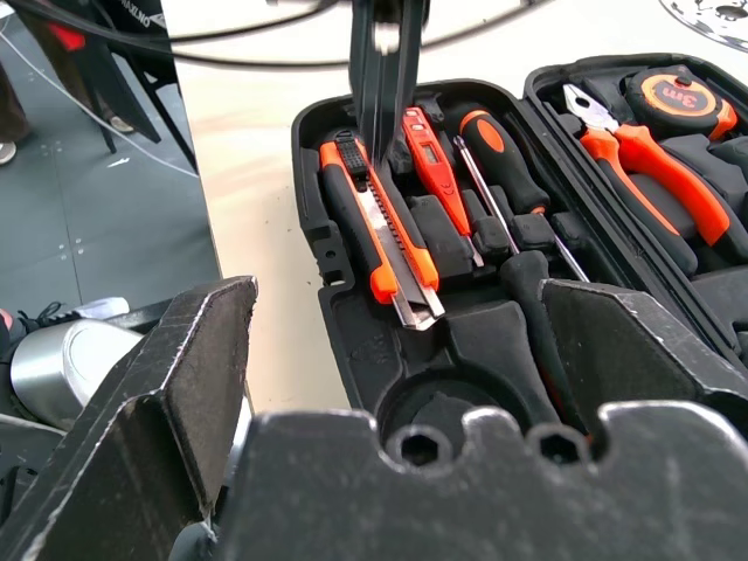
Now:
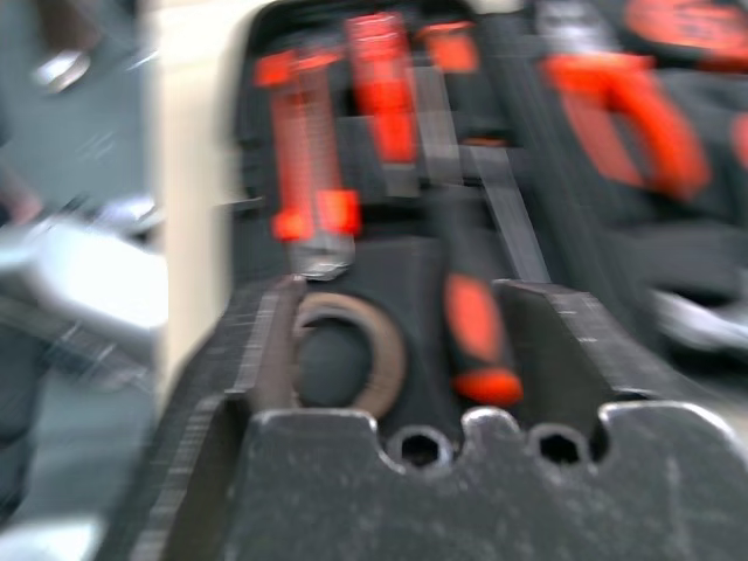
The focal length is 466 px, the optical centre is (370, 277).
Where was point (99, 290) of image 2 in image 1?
hidden
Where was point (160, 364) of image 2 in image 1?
hidden
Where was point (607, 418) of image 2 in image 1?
on the gripper
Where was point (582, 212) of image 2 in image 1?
[643, 264]
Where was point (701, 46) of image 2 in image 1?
[698, 116]
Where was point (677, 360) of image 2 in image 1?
out of view
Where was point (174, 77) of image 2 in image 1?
[228, 175]
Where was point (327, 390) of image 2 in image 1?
hidden
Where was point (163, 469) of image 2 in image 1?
on the gripper
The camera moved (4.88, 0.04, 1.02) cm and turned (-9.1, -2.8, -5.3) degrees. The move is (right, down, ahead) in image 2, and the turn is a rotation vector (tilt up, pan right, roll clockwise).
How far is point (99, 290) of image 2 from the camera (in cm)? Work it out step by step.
Match in image 1: hidden, so can't triangulate
Depth ≈ 36.2 cm
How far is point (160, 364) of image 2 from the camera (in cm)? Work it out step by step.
Match in image 1: hidden, so can't triangulate
Depth ≈ 19.6 cm
